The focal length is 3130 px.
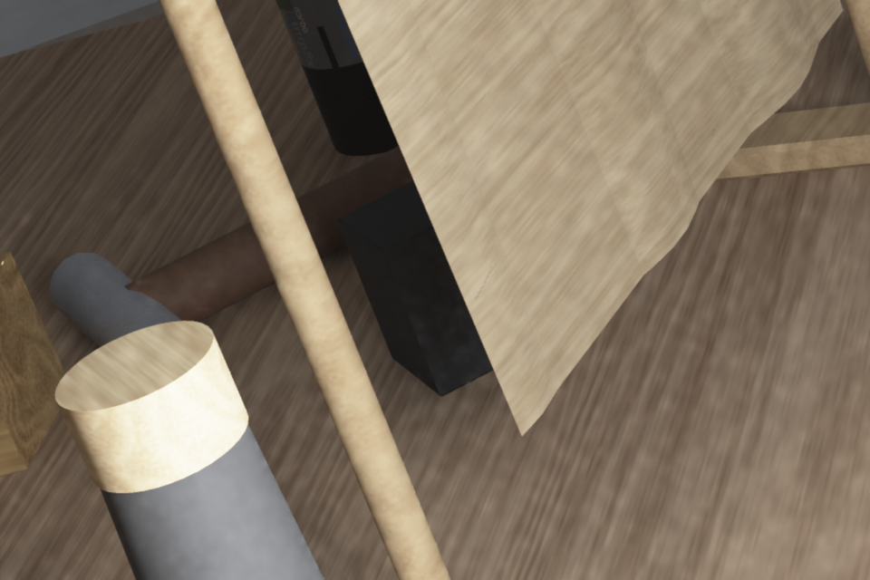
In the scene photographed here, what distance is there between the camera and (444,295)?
103.7 centimetres

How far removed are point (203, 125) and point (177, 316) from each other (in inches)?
9.81

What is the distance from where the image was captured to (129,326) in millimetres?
1130

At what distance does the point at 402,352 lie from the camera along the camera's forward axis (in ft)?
3.503

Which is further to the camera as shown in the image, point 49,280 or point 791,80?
point 49,280

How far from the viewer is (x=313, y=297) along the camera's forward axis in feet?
2.588

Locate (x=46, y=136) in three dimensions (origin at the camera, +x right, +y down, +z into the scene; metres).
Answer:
(-0.178, -0.070, 1.436)

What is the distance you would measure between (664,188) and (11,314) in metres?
0.310

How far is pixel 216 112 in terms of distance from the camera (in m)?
0.769

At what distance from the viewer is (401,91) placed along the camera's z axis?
2.657ft

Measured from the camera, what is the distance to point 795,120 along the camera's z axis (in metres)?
1.119

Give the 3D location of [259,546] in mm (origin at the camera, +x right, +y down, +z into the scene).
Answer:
(-31, 45, 555)

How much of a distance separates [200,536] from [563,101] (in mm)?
351

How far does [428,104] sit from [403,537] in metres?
0.113

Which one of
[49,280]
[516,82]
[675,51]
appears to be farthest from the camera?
[49,280]

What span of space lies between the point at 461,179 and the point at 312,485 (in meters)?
0.220

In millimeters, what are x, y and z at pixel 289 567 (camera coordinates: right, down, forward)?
(-26, 50, 560)

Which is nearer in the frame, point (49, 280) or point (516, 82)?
point (516, 82)

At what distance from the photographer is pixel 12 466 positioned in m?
1.112

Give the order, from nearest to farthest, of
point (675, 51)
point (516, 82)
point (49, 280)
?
point (516, 82)
point (675, 51)
point (49, 280)

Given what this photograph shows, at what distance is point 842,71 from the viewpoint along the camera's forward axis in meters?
1.177

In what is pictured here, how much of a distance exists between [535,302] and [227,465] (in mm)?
312
